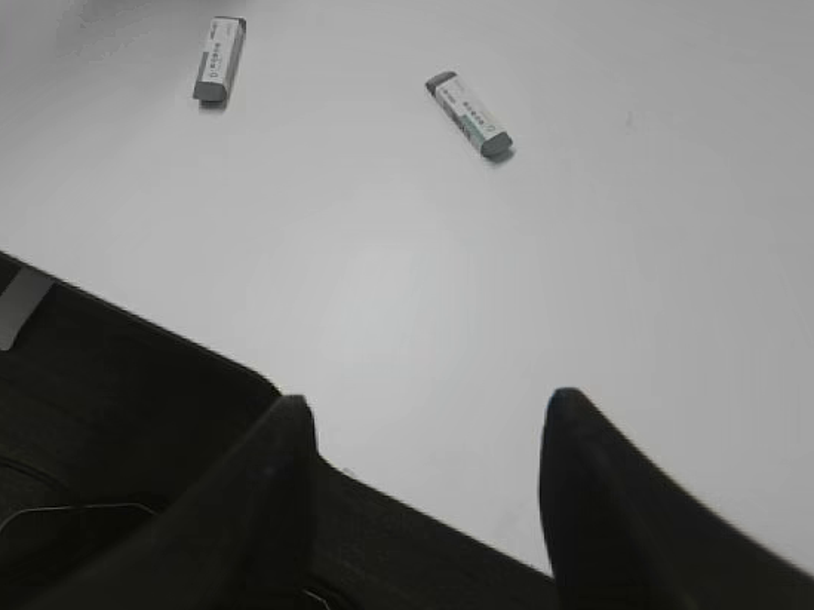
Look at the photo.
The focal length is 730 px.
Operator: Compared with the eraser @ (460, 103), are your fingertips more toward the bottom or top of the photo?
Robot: Bottom
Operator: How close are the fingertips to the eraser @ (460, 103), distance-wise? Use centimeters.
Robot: About 30.0 cm
